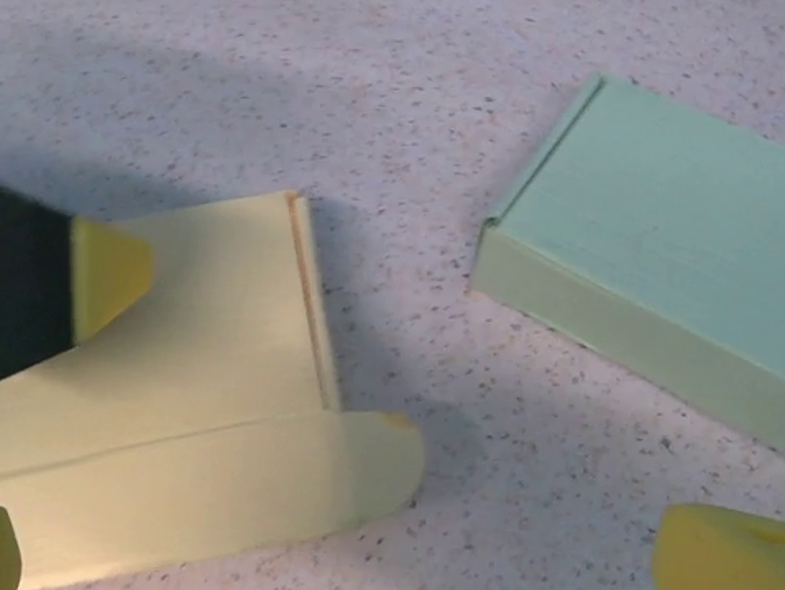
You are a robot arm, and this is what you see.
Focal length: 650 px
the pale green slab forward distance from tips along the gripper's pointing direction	16 centimetres
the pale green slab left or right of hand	right
